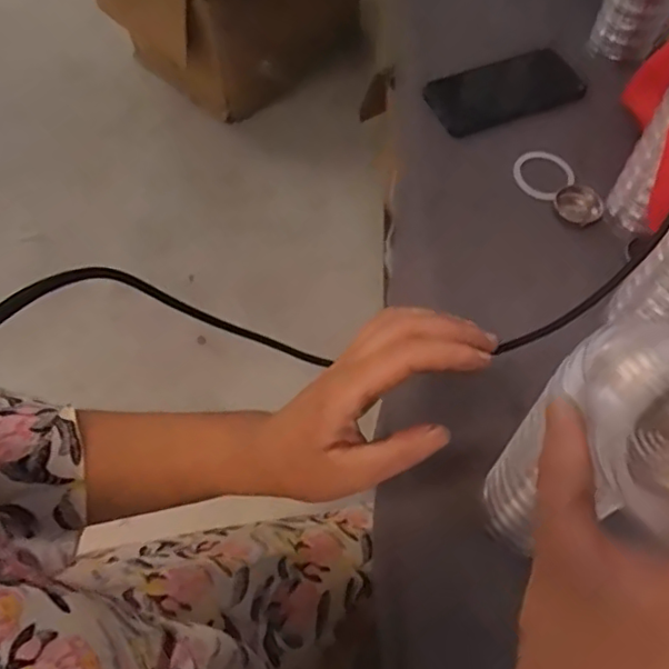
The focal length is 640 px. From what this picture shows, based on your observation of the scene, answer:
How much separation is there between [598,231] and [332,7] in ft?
4.301

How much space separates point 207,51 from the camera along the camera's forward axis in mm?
1446

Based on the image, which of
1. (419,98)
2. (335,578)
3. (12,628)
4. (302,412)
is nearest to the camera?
(12,628)

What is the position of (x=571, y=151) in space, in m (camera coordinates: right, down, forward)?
(0.244, -0.188, 0.636)

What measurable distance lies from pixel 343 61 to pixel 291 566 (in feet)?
4.889

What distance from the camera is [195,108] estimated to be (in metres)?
1.619

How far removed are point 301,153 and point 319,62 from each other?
1.233 ft

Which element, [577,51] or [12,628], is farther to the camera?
[577,51]

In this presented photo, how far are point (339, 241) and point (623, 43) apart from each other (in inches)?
37.26

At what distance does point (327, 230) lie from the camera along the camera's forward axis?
5.137ft

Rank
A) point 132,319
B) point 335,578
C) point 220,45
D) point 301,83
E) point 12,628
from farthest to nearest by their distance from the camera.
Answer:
point 301,83
point 220,45
point 132,319
point 335,578
point 12,628

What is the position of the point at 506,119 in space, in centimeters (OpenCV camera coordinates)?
(18.0, -22.5, 65.0)

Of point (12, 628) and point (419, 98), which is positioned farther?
point (419, 98)

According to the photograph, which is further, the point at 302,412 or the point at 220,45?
the point at 220,45

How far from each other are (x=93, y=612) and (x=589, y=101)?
2.165 feet

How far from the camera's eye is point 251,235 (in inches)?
61.38

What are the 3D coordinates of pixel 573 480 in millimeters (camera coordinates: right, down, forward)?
(78, 48, 207)

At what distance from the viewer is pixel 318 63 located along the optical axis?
67.30 inches

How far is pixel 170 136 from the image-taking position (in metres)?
1.536

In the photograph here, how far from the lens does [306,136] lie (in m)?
1.507

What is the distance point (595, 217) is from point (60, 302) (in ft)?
3.367

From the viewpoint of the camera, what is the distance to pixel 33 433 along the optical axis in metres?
0.352

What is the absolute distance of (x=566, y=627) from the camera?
0.669ft
